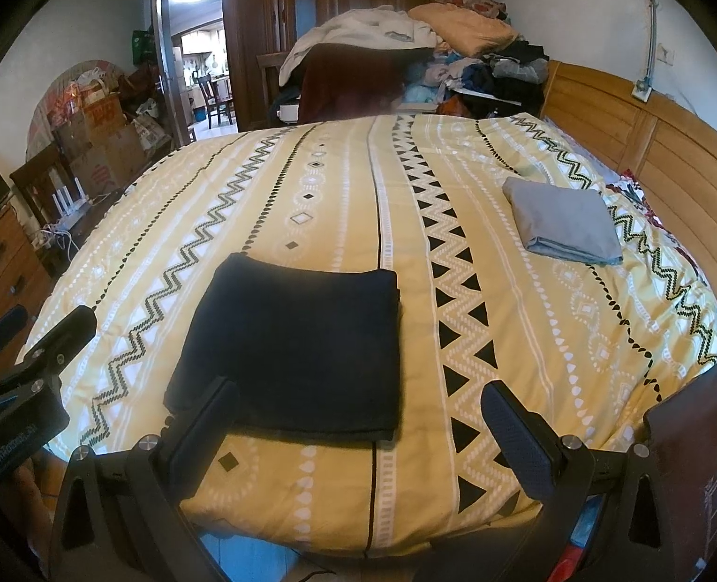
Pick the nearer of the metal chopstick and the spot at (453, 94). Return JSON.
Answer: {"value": null}
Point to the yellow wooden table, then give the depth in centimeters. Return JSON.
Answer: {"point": null, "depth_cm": null}
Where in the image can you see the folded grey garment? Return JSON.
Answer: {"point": [561, 222]}
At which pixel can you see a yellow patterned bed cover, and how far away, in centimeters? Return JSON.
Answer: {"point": [526, 314], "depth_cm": 40.0}
